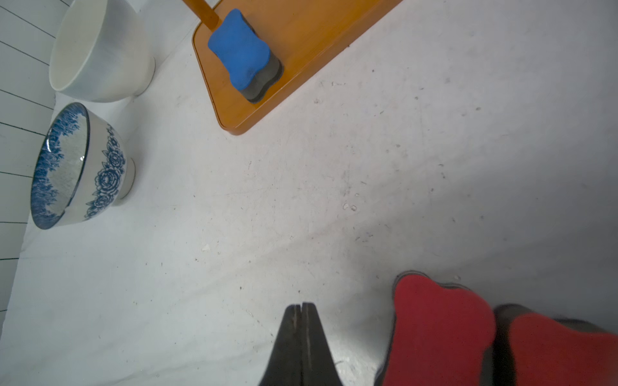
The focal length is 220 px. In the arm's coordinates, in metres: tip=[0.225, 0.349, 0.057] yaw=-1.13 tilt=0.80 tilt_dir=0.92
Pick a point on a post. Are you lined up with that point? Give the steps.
Post: at (204, 14)
Going straight down, the gripper lands at: (332, 296)
Error right in the picture ~ -0.114 m
Error up in the picture ~ 0.232 m
Picture right, in the arm's axes = (cos(yaw), sin(yaw)) = (cos(-1.13), sin(-1.13)) = (0.427, -0.904)
Picture up, in the arm's axes = (-sin(yaw), cos(yaw)) = (0.904, 0.427)
Move = error right * picture right + error up * picture up = -0.114 * (0.427, -0.904) + 0.232 * (0.904, 0.427) = (0.161, 0.202) m
Goal = tip + move = (0.225, 0.349) + (0.161, 0.202) = (0.386, 0.551) m
Length of the move = sqrt(0.161**2 + 0.202**2) = 0.258 m
Lined up (within 0.02 m)? 0.258 >= 0.02, so no
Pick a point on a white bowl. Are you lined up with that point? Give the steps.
White bowl: at (100, 53)
Going straight down, the gripper lands at: (332, 296)
Error right in the picture ~ -0.208 m
Error up in the picture ~ 0.195 m
Picture right, in the arm's axes = (cos(yaw), sin(yaw)) = (cos(-1.13), sin(-1.13)) = (0.427, -0.904)
Picture up, in the arm's axes = (-sin(yaw), cos(yaw)) = (0.904, 0.427)
Move = error right * picture right + error up * picture up = -0.208 * (0.427, -0.904) + 0.195 * (0.904, 0.427) = (0.087, 0.271) m
Goal = tip + move = (0.225, 0.349) + (0.087, 0.271) = (0.312, 0.620) m
Length of the move = sqrt(0.087**2 + 0.271**2) = 0.285 m
Lined up (within 0.02 m)? 0.285 >= 0.02, so no
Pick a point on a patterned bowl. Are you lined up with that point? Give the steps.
Patterned bowl: at (100, 174)
Going straight down, the gripper lands at: (332, 296)
Error right in the picture ~ -0.209 m
Error up in the picture ~ 0.087 m
Picture right, in the arm's axes = (cos(yaw), sin(yaw)) = (cos(-1.13), sin(-1.13)) = (0.427, -0.904)
Picture up, in the arm's axes = (-sin(yaw), cos(yaw)) = (0.904, 0.427)
Move = error right * picture right + error up * picture up = -0.209 * (0.427, -0.904) + 0.087 * (0.904, 0.427) = (-0.011, 0.226) m
Goal = tip + move = (0.225, 0.349) + (-0.011, 0.226) = (0.214, 0.575) m
Length of the move = sqrt((-0.011)**2 + 0.226**2) = 0.226 m
Lined up (within 0.02 m)? 0.226 >= 0.02, so no
